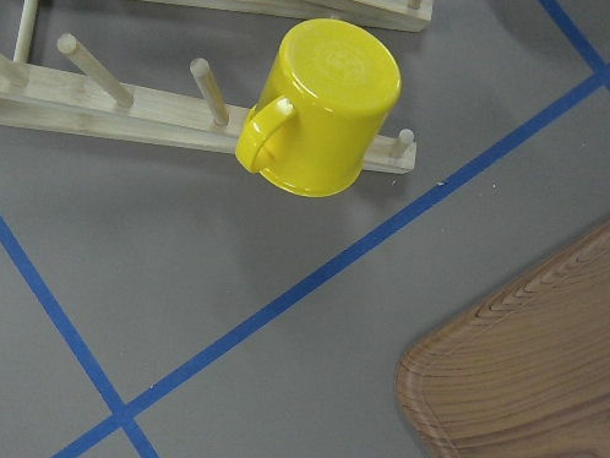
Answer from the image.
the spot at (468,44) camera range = 0.403 meters.
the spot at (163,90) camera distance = 0.394 meters.
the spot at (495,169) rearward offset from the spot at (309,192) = 0.067 meters.
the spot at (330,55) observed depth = 0.290 meters.
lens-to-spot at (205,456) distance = 0.369 meters.
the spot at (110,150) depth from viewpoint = 0.390 meters.
